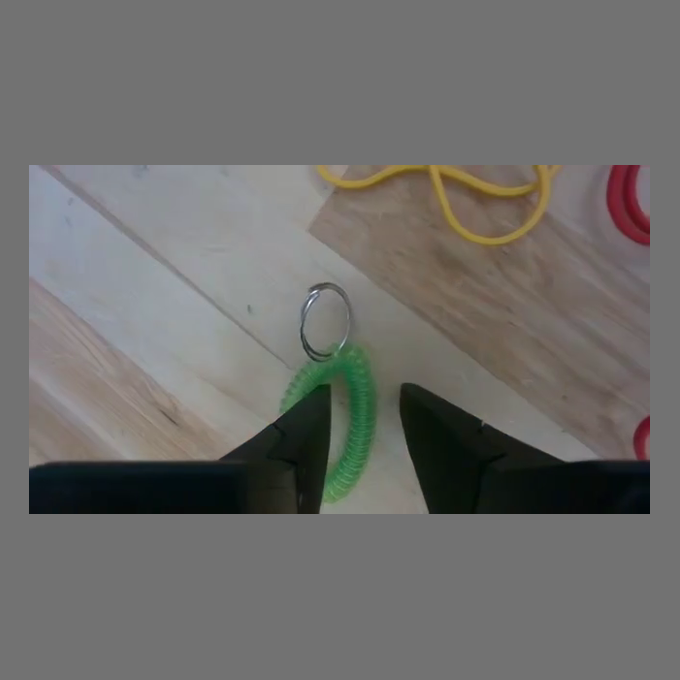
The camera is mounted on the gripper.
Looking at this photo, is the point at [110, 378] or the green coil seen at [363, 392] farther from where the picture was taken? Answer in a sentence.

As for the point at [110, 378] and the green coil seen at [363, 392], the farther away is the point at [110, 378].

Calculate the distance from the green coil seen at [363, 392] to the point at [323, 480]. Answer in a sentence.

Between the green coil seen at [363, 392] and the point at [323, 480], the distance is 29 mm.

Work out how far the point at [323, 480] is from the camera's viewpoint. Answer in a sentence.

The point at [323, 480] has a depth from the camera of 90 mm.

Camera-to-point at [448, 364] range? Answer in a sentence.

In this image, the depth of the point at [448, 364] is roughly 96 mm.

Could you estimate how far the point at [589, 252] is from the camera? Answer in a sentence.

The point at [589, 252] lies at roughly 83 mm from the camera.

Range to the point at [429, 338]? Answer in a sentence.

The camera sees the point at [429, 338] at a depth of 96 mm.

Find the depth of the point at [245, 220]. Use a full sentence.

The distance from the camera to the point at [245, 220] comes out to 101 mm.

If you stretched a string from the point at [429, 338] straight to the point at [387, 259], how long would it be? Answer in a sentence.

distance from the point at [429, 338] to the point at [387, 259] is roughly 27 mm

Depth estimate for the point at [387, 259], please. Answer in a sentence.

The z-distance from the camera to the point at [387, 259] is 94 mm.

